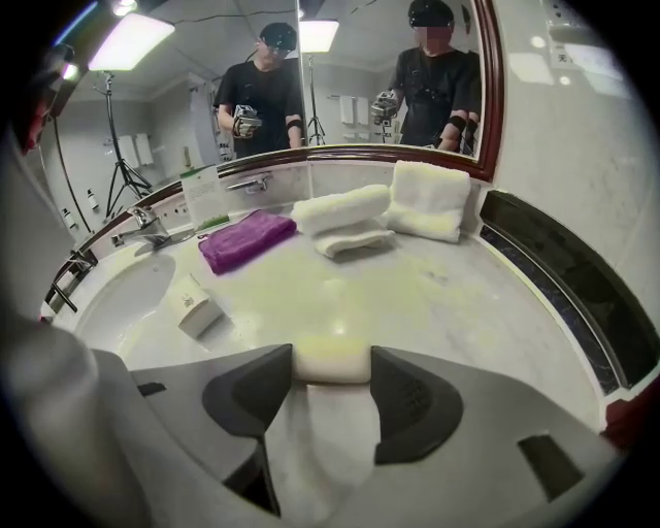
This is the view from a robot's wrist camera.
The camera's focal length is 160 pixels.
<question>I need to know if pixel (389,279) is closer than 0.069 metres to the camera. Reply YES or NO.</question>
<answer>NO</answer>
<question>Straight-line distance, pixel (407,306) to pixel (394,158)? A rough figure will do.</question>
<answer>0.26 metres</answer>
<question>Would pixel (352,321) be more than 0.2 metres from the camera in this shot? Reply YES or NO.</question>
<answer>NO</answer>
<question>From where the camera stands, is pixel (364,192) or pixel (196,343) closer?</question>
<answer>pixel (196,343)</answer>
